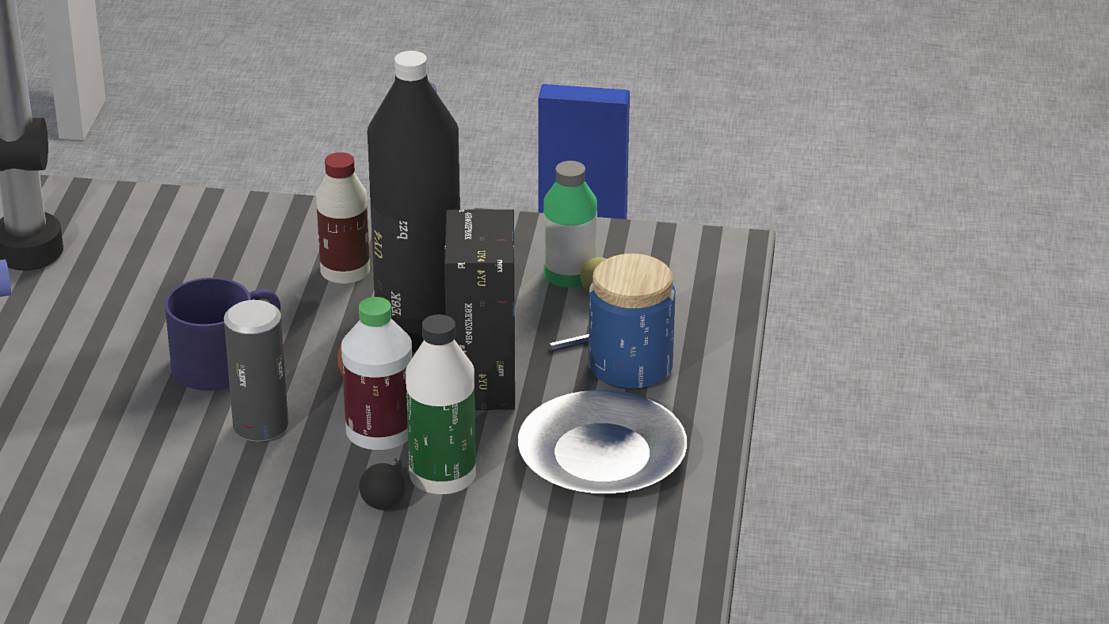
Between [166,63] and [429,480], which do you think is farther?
[166,63]

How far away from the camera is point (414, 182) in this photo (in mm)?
2492

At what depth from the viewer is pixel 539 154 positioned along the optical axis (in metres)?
3.987

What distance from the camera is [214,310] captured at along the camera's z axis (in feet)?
8.516

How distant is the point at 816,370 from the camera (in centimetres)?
377.0

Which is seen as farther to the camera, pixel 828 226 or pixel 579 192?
pixel 828 226

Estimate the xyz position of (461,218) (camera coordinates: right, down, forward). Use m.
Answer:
(-0.089, -0.089, 2.492)

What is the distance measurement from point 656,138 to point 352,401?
191.8 cm

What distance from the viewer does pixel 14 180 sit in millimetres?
2674

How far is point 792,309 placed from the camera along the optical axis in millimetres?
3897

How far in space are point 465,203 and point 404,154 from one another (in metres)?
1.663

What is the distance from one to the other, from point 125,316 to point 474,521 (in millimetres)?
489

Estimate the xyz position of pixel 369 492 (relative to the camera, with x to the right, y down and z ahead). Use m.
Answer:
(-0.169, 0.165, 2.377)

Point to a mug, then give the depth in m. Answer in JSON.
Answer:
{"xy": [203, 329], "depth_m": 2.510}

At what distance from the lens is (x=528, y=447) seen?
2.455m

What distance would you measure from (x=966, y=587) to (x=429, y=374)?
4.101 ft

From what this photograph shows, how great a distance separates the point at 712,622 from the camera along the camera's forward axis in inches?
89.60
